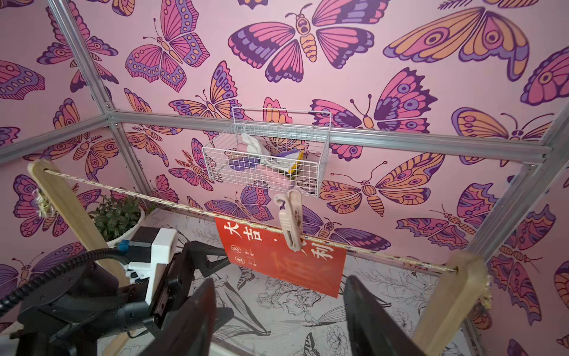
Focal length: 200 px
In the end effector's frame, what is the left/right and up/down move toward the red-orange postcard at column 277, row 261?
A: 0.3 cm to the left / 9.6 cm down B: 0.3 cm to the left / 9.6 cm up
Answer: A
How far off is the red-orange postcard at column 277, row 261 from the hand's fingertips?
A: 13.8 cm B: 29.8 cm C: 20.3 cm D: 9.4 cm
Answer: A
